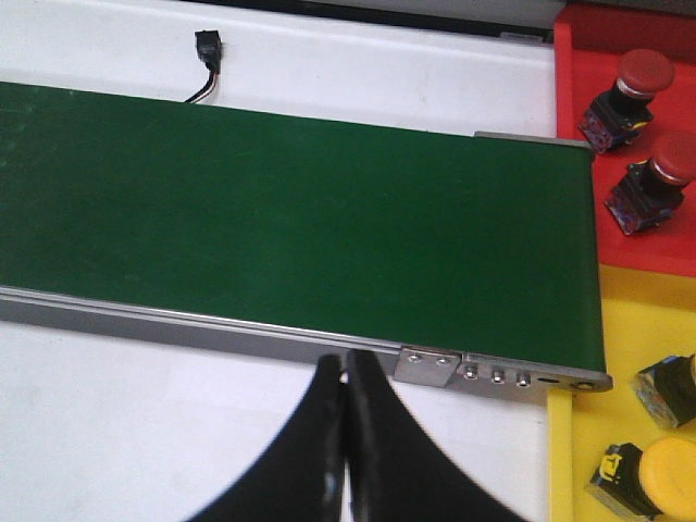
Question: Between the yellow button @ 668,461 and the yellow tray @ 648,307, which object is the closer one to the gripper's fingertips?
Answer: the yellow button

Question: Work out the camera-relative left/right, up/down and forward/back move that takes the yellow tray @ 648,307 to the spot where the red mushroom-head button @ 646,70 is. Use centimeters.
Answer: left: 0 centimetres, up: 16 centimetres, back: 0 centimetres

